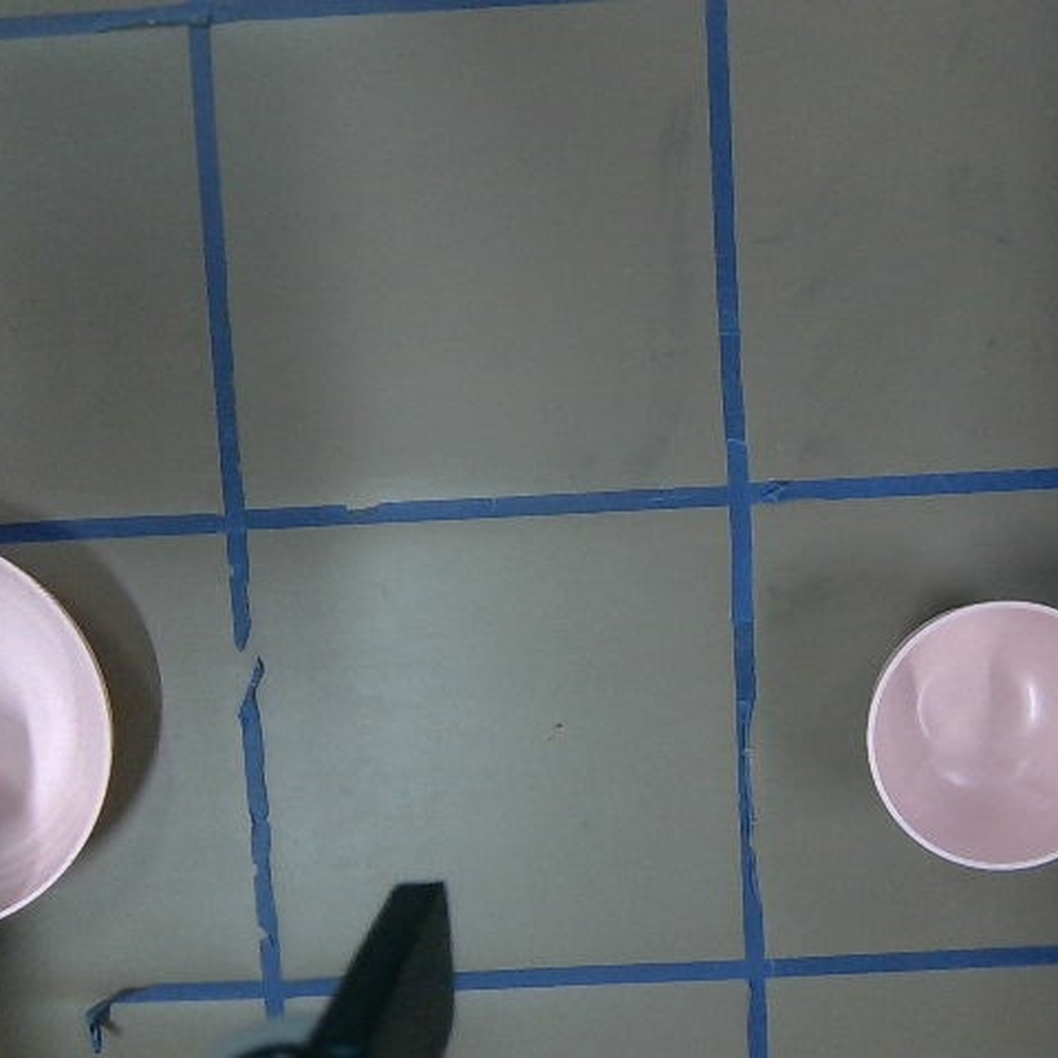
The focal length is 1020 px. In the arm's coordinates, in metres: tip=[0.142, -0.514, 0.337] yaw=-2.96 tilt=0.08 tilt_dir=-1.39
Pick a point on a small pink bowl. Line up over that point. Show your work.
Small pink bowl: at (1006, 706)
Going straight down, the gripper lands at: (710, 636)
Gap right in the image ≈ 0.144 m
Gap up in the image ≈ -0.038 m
Image right, in the arm's axes = (cos(yaw), sin(yaw)) = (cos(-2.96), sin(-2.96)) = (-0.984, -0.181)
Image up, in the arm's axes = (-sin(yaw), cos(yaw)) = (0.181, -0.984)
Move = gap right × image right + gap up × image up = 0.144 × (-0.984, -0.181) + (-0.038) × (0.181, -0.984) = (-0.149, 0.011) m
Target = tip + move = (0.142, -0.514) + (-0.149, 0.011) = (-0.007, -0.503) m
Length of the move = √((-0.149)² + 0.011²) = 0.149 m
Lined up before moving (within 0.02 m)? 0.149 ≥ 0.02, so no
